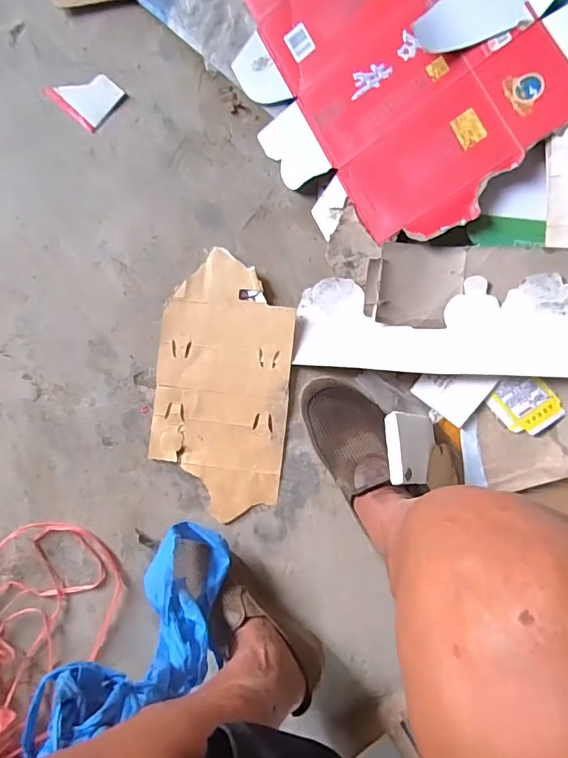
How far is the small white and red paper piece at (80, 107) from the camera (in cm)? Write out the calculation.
Edge pixels: (44, 89), (94, 132)
Real span ≈ 9.9 cm
Span in the image = √((94 − 44)² + (132 − 89)²) = 66 px
Focal length ≈ 480 px
Depth = focal length × real span ÷ span in the image = 480 × 9.9 ÷ 66 = 72.0 cm
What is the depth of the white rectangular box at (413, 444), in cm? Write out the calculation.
Edge pixels: (408, 413), (413, 485)
Real span ≈ 9.1 cm
Span in the image = √((413 − 408)² + (485 − 413)²) = 72 px
Depth = focal length × real span ÷ span in the image = 480 × 9.1 ÷ 72 = 60.7 cm
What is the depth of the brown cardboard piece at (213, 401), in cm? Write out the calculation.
Edge pixels: (239, 260), (213, 516)
Real span ≈ 35.9 cm
Span in the image = √((239 − 213)² + (516 − 260)²) = 257 px
Depth = focal length × real span ÷ span in the image = 480 × 35.9 ÷ 257 = 67.1 cm
